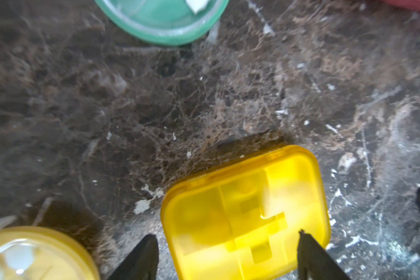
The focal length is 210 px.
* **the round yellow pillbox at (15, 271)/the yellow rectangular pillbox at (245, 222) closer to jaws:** the yellow rectangular pillbox
